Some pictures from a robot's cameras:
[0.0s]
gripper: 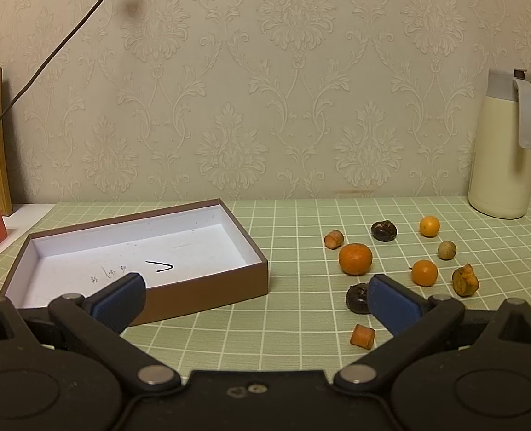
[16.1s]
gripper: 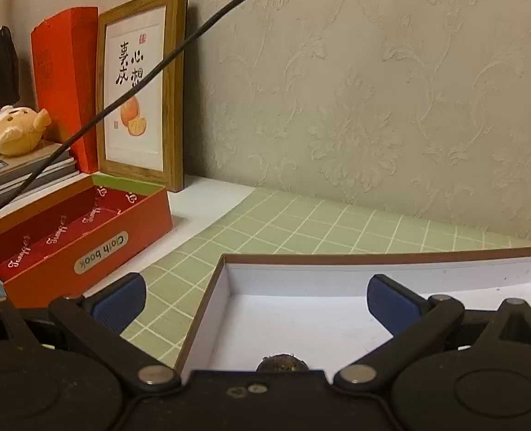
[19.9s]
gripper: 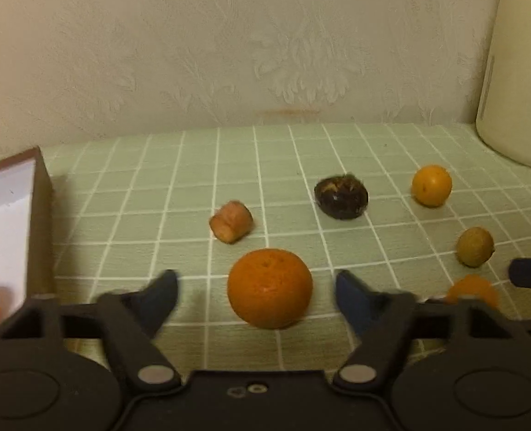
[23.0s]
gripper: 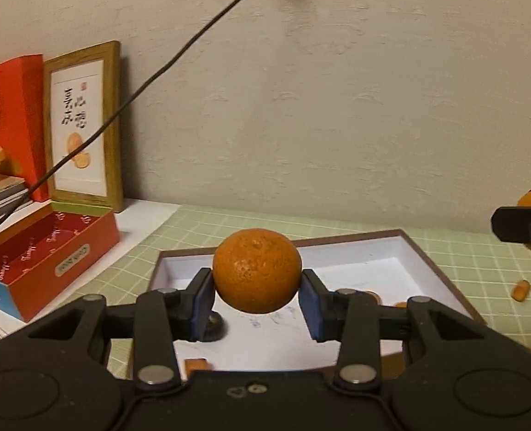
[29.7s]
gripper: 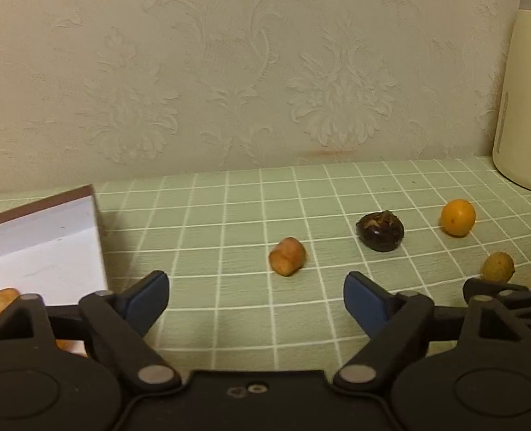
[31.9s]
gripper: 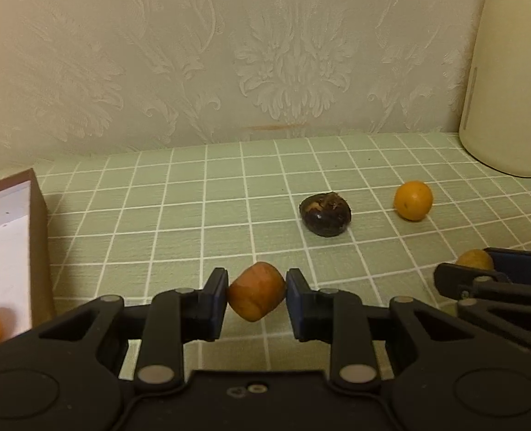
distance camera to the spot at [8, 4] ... 25.6 cm
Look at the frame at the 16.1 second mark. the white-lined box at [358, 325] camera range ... 27.3 cm
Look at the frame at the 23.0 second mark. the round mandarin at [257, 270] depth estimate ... 14.2 cm
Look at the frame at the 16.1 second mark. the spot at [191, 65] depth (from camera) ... 54.9 cm
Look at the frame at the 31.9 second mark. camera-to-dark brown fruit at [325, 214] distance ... 25.0 cm
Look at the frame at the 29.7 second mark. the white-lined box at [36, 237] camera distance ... 28.9 cm
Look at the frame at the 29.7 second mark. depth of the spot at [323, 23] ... 34.2 cm
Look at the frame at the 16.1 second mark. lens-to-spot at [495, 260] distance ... 27.5 cm
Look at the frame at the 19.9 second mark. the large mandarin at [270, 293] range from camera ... 16.0 cm
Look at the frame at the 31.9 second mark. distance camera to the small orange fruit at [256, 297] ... 14.2 cm
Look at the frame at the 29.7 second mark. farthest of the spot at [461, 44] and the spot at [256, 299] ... The spot at [461, 44]
